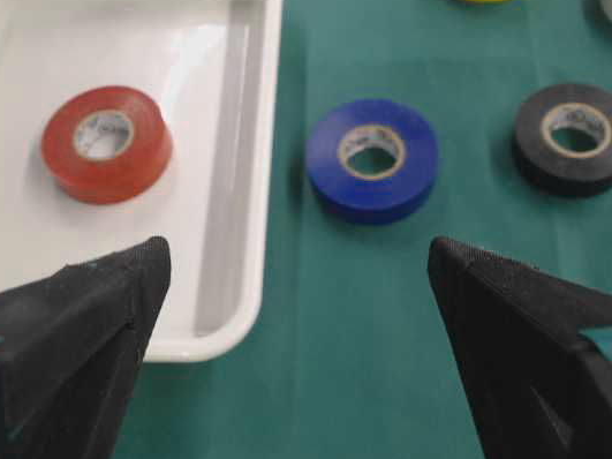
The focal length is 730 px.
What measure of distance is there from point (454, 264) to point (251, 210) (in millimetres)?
236

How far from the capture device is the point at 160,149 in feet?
1.397

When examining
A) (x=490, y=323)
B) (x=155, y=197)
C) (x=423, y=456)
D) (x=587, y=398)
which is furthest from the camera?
(x=155, y=197)

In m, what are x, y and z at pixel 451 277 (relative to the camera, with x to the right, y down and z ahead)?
(0.029, 0.010, 0.148)

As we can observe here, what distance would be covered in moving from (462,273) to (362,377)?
0.240 metres

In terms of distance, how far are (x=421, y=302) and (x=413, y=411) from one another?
0.189 feet

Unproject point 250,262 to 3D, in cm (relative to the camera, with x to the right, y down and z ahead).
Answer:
(-2.7, 1.6, 36.0)

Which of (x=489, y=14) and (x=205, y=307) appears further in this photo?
(x=489, y=14)

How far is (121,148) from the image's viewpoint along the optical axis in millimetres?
422

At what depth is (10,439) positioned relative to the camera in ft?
0.314

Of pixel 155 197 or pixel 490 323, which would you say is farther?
pixel 155 197

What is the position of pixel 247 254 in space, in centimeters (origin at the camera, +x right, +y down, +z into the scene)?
(-2.9, 1.2, 36.3)

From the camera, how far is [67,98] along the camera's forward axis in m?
0.473

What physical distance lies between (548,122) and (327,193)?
5.13 inches

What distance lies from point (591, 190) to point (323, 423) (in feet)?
0.632

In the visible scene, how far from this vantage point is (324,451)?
35.4cm

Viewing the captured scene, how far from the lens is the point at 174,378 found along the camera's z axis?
14.87 inches

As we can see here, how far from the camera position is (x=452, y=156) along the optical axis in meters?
0.430

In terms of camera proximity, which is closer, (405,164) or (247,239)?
(247,239)

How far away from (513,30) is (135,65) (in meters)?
0.247

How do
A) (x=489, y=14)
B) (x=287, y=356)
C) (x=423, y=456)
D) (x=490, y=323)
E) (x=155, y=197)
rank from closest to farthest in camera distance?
(x=490, y=323)
(x=423, y=456)
(x=287, y=356)
(x=155, y=197)
(x=489, y=14)

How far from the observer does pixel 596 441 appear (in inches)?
3.55

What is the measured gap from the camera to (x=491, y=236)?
1.321 feet
